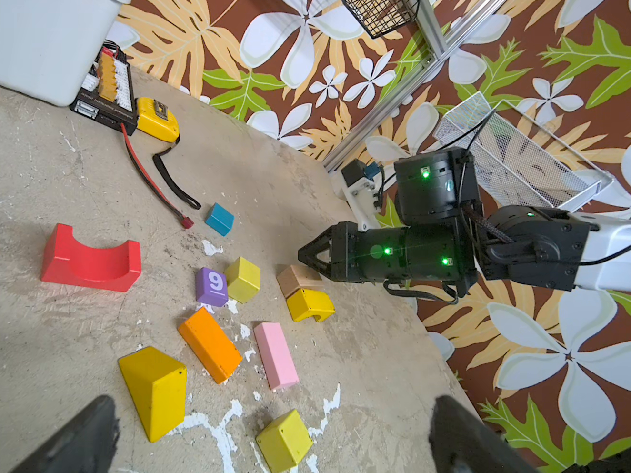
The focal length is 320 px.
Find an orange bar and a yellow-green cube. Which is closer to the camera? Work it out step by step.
Orange bar: at (204, 336), depth ≈ 27.8 cm
Yellow-green cube: at (283, 441), depth ≈ 25.3 cm
Compare the depths: 25.3 < 27.8
Closer to the camera: yellow-green cube
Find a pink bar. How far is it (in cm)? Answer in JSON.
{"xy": [267, 331], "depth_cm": 33.4}
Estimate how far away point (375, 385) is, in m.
0.45
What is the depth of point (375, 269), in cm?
37.0
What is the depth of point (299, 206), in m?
0.64
